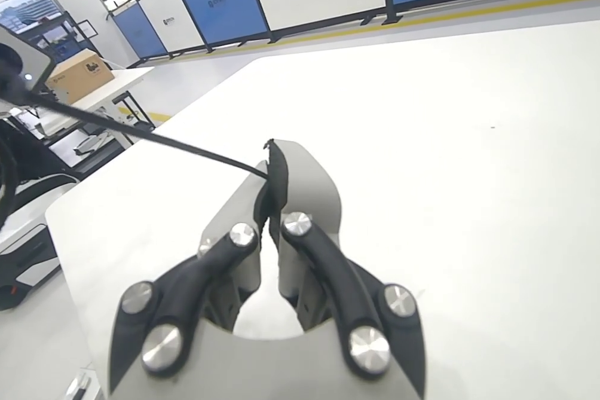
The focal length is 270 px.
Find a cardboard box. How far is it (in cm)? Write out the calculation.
Position in the image: (77, 76)
Opposite edges: (53, 90), (103, 61)
Span in the image = sqrt((103 - 53)^2 + (90 - 61)^2) = 58 px
Actual span ≈ 28.6 cm
Distance from the camera = focal length * actual span / span in the image = 270 * 28.6 / 58 = 133.1 cm
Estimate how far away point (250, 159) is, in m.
0.363
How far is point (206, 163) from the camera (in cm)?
39.6
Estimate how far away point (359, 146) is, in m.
0.306
